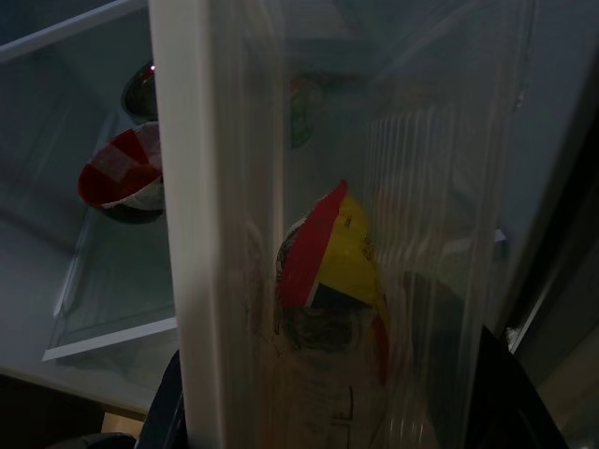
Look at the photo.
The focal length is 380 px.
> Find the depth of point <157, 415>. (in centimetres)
6.5 cm
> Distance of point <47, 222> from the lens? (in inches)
18.0 in
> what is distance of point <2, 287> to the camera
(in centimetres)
38.0 cm
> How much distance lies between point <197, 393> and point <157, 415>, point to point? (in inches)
0.4 in
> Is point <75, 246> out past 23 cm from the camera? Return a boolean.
true
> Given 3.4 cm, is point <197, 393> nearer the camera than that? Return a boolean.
false
